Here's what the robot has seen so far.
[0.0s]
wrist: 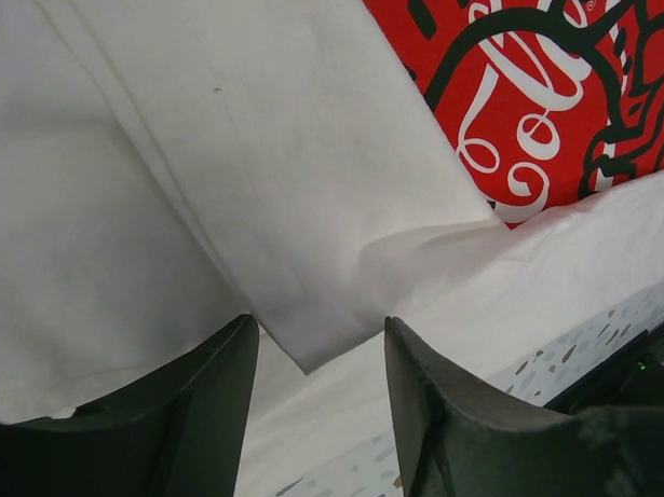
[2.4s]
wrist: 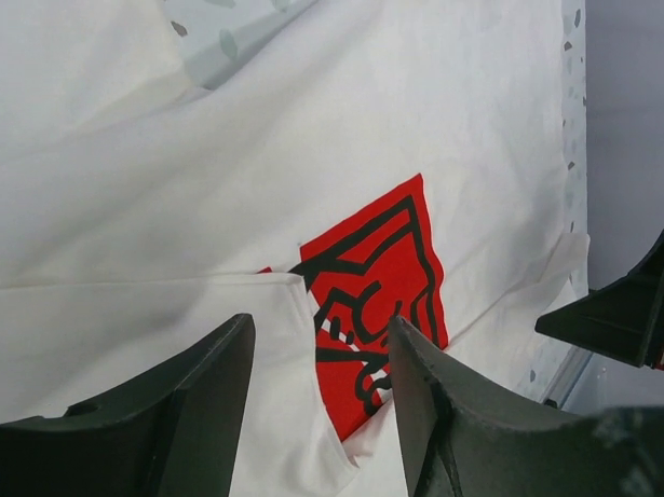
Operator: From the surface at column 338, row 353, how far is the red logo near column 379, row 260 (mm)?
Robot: 61 mm.
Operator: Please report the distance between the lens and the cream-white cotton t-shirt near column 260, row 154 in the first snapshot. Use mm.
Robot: 126 mm.
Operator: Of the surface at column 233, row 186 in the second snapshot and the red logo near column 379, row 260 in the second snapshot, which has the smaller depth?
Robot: The surface at column 233, row 186 in the second snapshot.
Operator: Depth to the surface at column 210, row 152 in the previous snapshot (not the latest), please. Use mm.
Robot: 119 mm.
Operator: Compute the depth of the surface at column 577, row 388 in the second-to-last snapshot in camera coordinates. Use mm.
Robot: 401 mm.
